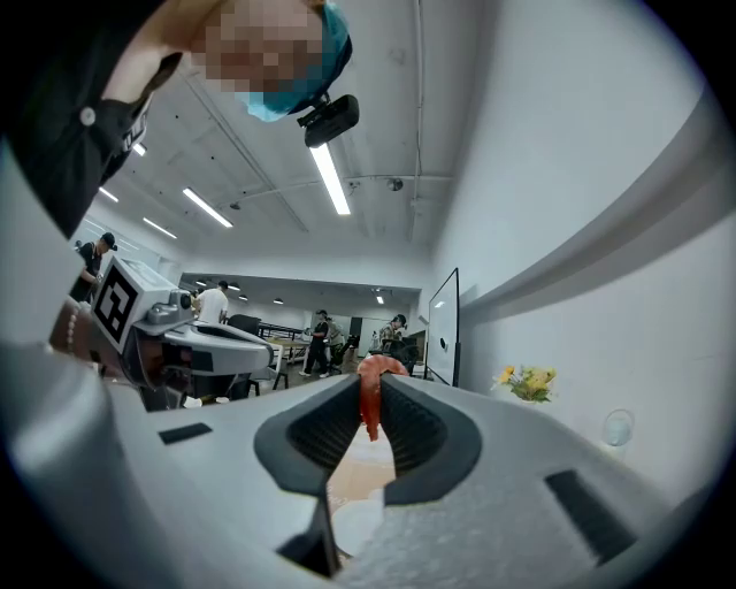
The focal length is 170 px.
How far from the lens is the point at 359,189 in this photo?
8.167 ft

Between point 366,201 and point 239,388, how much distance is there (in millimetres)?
2917

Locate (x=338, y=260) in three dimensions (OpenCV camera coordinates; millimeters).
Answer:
(-657, -665, 3683)

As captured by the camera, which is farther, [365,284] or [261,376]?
[365,284]

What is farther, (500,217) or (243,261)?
(243,261)

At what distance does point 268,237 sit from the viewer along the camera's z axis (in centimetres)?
419.4

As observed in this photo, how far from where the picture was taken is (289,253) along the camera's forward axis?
12.987ft

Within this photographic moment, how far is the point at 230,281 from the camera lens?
531.8 cm

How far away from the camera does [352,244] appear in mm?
3723

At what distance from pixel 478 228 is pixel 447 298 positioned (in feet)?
2.12

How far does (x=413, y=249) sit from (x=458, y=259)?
186.0cm

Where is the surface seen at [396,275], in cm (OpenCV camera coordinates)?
(53.4, -31.1, 337.7)

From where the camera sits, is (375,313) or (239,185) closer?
(239,185)

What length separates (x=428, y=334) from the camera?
88.62 inches

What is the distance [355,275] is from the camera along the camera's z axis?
3527 millimetres

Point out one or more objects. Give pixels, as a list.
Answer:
- shrimp (370, 398)

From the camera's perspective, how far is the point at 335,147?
6.035 ft

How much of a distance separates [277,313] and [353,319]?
8.320ft
